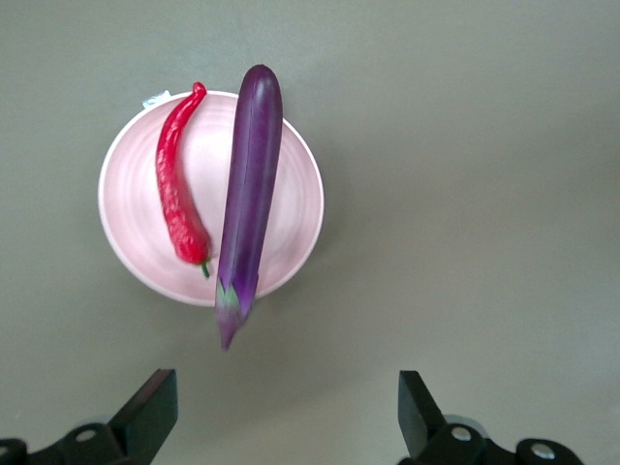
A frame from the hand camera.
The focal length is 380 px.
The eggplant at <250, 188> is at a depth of 30.6 cm.
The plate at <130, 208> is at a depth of 33.9 cm.
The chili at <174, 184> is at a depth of 32.4 cm.
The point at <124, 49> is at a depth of 31.6 cm.
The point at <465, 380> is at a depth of 48.5 cm.
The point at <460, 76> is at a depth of 37.5 cm.
